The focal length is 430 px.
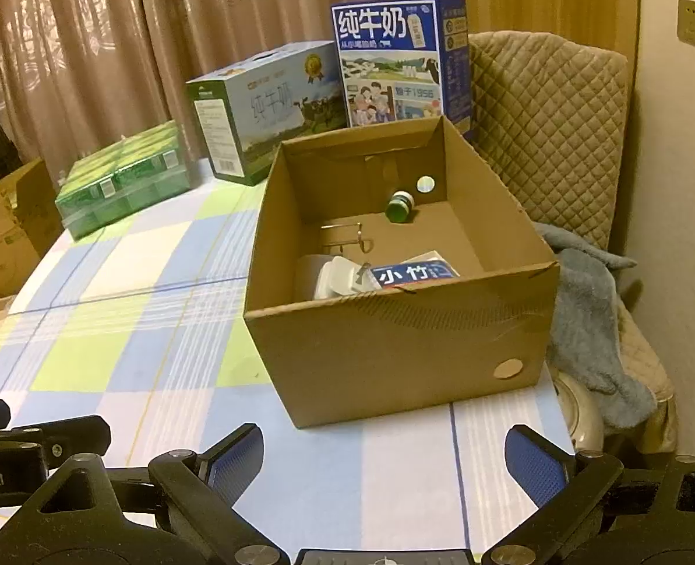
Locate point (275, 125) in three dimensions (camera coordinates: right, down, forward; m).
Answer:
(-0.130, -0.280, 0.736)

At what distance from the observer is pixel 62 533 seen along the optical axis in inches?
2.02

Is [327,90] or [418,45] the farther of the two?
[327,90]

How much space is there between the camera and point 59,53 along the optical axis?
4.502ft

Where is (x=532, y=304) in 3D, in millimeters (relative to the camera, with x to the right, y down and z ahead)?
(126, 13, 278)

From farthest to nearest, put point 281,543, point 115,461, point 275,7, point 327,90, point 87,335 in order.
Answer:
1. point 275,7
2. point 327,90
3. point 87,335
4. point 115,461
5. point 281,543

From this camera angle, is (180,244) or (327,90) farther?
(327,90)

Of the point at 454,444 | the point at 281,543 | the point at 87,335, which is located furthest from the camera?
the point at 87,335

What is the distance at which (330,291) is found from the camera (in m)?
0.403

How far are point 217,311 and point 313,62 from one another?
51.7 cm

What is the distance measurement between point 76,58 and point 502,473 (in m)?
2.042

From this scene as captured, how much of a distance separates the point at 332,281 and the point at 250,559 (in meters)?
0.362

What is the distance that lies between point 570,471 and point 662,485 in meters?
0.024

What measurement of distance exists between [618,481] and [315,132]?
82.0 cm

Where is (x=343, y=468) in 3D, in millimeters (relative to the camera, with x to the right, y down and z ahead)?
(-5, 142, 314)

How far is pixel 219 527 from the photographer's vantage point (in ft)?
0.204

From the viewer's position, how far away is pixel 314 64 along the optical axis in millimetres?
747

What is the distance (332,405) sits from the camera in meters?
0.331

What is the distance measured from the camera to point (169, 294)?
1.776 feet

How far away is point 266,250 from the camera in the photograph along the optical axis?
373 millimetres

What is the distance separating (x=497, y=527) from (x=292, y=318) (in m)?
0.200

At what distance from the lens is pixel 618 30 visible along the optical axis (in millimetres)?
679
